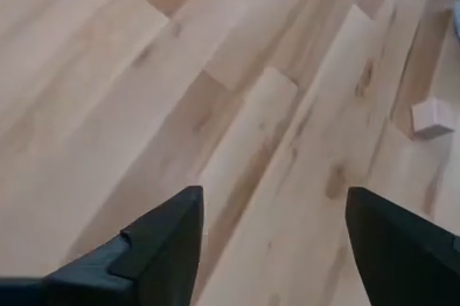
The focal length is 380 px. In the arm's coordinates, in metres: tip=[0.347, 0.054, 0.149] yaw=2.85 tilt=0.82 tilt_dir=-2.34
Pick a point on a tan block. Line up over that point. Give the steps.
Tan block: at (433, 117)
Where the gripper would land: (152, 247)
Gap right in the picture: about 0.265 m
Gap up in the picture: about 0.135 m
Picture right, in the arm's axes = (cos(yaw), sin(yaw)) = (cos(2.85), sin(2.85)) = (-0.958, 0.287)
Picture up, in the arm's axes = (-sin(yaw), cos(yaw)) = (-0.287, -0.958)
Move = gap right * picture right + gap up * picture up = 0.265 * (-0.958, 0.287) + 0.135 * (-0.287, -0.958) = (-0.293, -0.053) m
Target = tip + move = (0.347, 0.054) + (-0.293, -0.053) = (0.054, 0.001) m
Length of the move = sqrt((-0.293)^2 + (-0.053)^2) = 0.298 m
Lined up already (within 0.02 m)? 0.298 >= 0.02, so no
